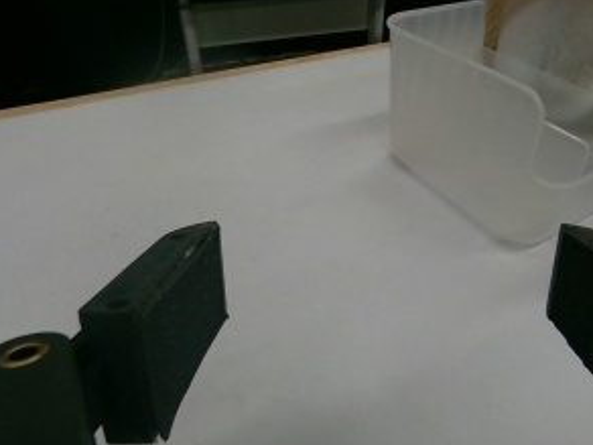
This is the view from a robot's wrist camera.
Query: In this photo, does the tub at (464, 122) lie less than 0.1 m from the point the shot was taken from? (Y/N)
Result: N
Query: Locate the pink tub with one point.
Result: No pink tub in view, so I can't say.
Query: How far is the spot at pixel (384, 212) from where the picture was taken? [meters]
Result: I'd say 0.266 m.
